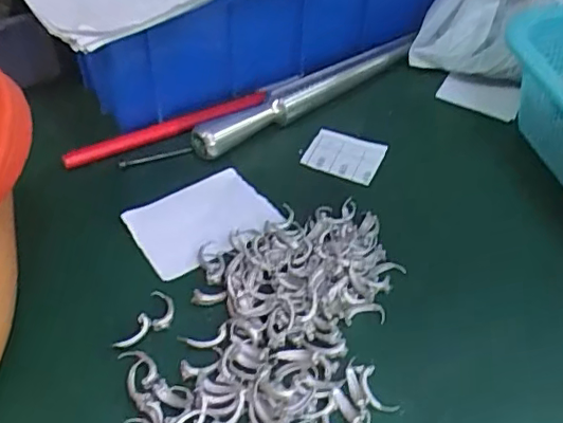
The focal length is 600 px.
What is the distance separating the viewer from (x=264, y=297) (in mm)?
296

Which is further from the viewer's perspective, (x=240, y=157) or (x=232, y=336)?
(x=240, y=157)

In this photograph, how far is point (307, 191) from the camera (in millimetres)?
368

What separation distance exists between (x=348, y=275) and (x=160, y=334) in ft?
0.32

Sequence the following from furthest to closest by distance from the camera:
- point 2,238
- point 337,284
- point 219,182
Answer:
1. point 219,182
2. point 337,284
3. point 2,238

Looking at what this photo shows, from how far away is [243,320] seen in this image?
28.8 cm

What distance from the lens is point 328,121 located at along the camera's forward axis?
15.49 inches

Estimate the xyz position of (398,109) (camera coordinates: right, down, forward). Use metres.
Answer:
(0.080, -0.070, 0.412)

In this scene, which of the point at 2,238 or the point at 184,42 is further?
the point at 184,42

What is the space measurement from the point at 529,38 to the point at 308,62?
13.8cm

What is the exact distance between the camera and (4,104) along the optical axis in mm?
241

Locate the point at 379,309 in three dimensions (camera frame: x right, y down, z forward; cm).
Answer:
(4.9, 4.9, 30.0)

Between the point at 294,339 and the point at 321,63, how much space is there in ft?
0.66

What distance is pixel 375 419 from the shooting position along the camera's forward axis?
0.26 meters

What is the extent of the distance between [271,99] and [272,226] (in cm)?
9.2

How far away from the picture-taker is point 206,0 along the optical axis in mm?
323

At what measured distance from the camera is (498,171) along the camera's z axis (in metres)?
0.41

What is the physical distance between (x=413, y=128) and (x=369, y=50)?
0.07 m

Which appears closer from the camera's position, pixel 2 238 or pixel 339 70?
pixel 2 238

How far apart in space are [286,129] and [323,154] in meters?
0.03

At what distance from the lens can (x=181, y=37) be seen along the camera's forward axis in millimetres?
362

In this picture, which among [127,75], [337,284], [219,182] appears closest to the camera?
[337,284]

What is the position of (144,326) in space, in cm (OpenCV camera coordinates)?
(-6.6, 5.5, 28.9)
